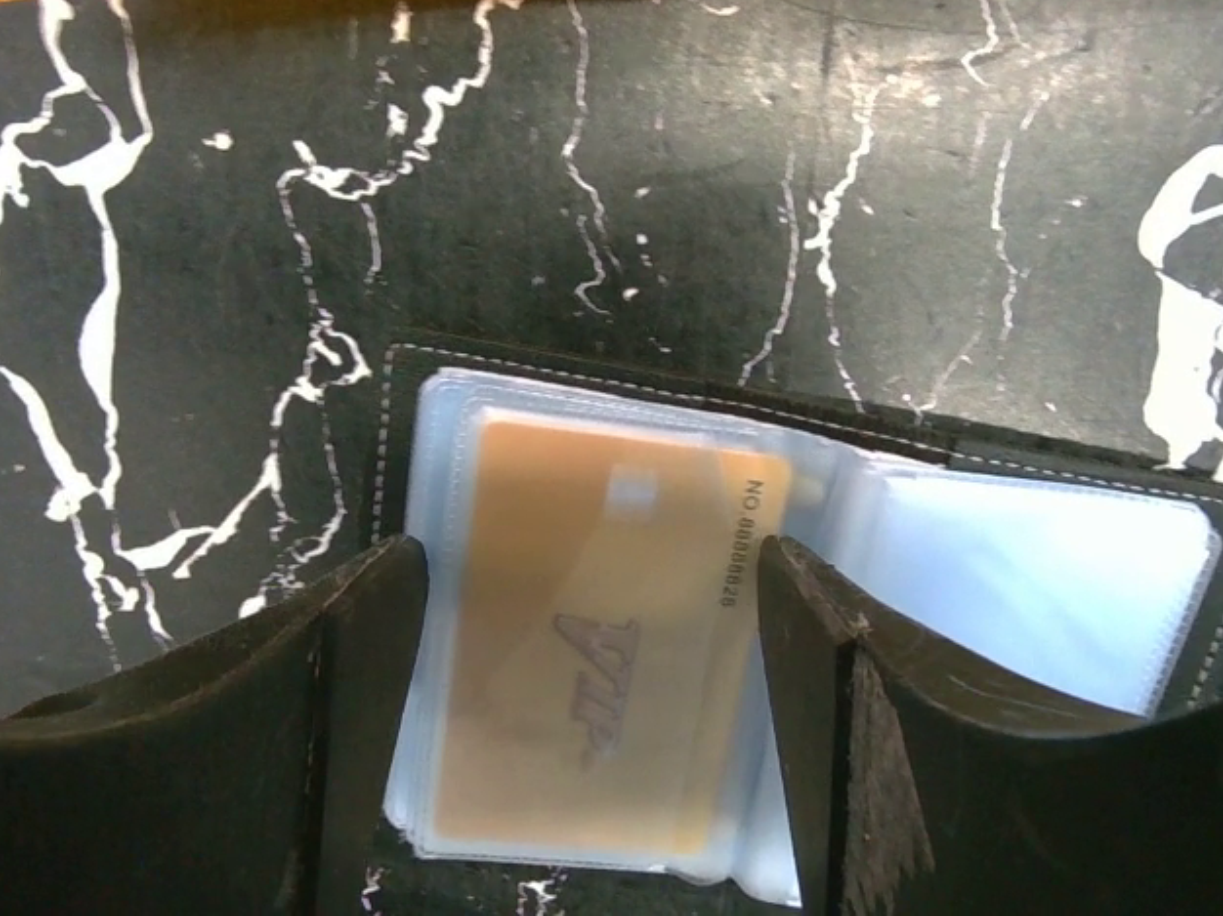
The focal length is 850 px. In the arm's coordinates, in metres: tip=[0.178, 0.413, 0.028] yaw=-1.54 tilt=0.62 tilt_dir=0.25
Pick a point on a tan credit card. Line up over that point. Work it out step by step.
Tan credit card: pixel (620, 520)
Going straight down, the gripper lands at: (587, 553)
Gap right in the picture ~ 0.006 m
Gap up in the picture ~ 0.006 m
Picture right, in the arm's axes = (cos(yaw), sin(yaw)) = (cos(-1.54), sin(-1.54)) = (0.031, -1.000)
Picture up, in the arm's axes = (-sin(yaw), cos(yaw)) = (1.000, 0.031)
Move = gap right * picture right + gap up * picture up = 0.006 * (0.031, -1.000) + 0.006 * (1.000, 0.031) = (0.006, -0.006) m
New position = tip + move = (0.178, 0.413) + (0.006, -0.006) = (0.184, 0.407) m
Distance to move = sqrt(0.006**2 + (-0.006)**2) = 0.008 m
Lined up to begin with (within 0.02 m)? 0.008 < 0.02, so yes
